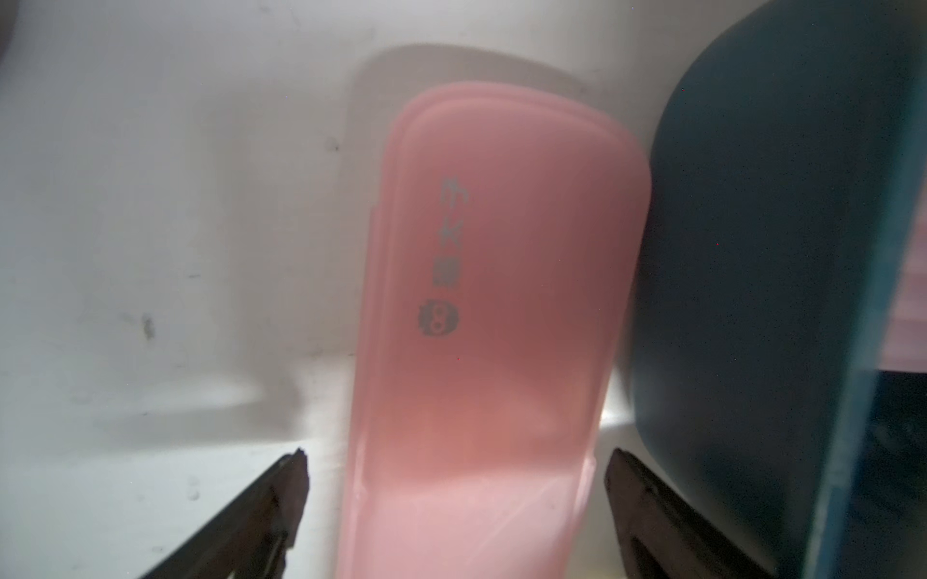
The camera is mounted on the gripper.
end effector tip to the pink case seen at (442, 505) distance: 13mm
